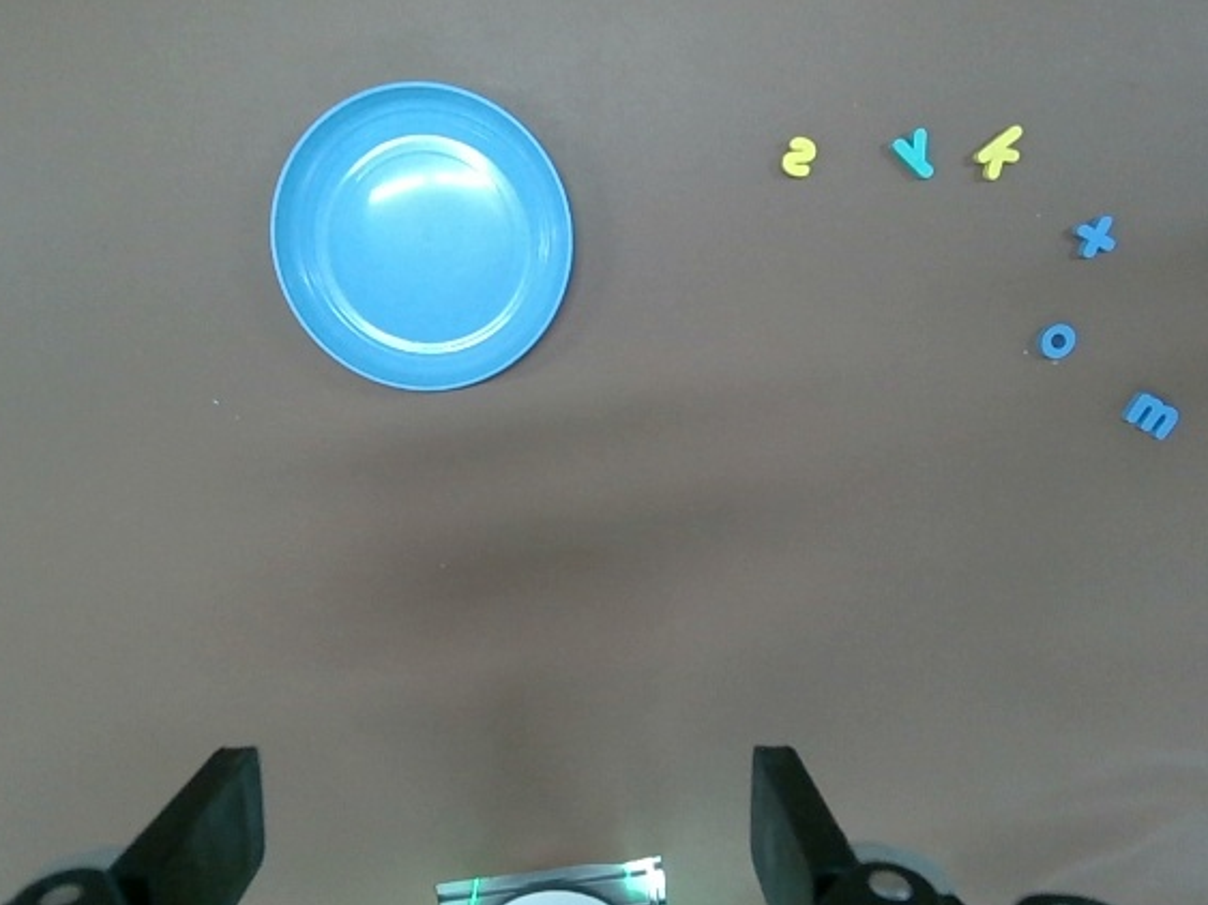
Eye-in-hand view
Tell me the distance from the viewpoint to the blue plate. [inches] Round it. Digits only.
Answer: 22
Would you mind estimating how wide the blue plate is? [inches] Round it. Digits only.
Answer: 8
